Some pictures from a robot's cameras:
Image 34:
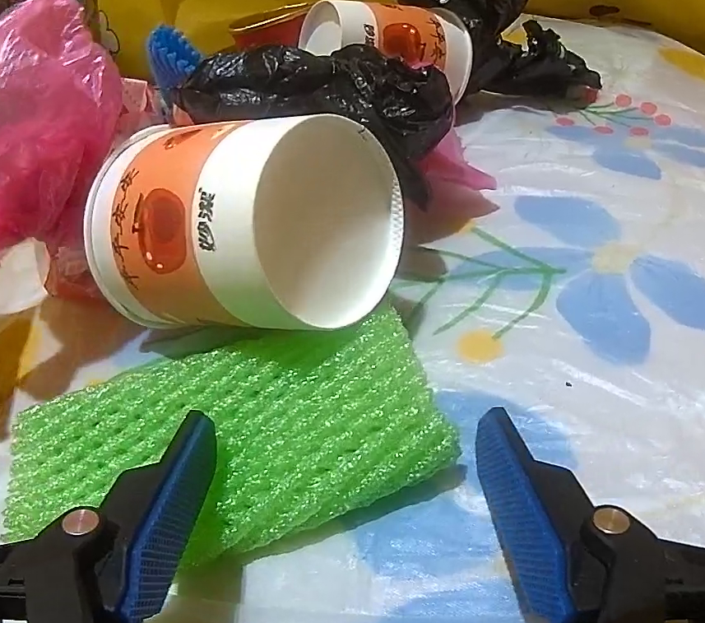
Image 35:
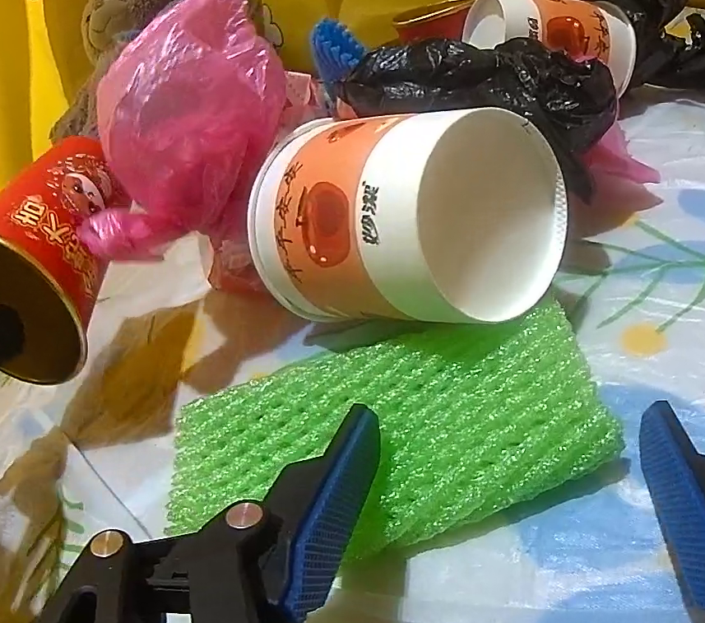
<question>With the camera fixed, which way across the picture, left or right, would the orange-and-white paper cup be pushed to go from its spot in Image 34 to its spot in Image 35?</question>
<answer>Right</answer>
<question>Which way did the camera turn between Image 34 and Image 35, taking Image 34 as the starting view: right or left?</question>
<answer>Left</answer>
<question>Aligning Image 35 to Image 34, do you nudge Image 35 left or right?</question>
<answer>Left</answer>
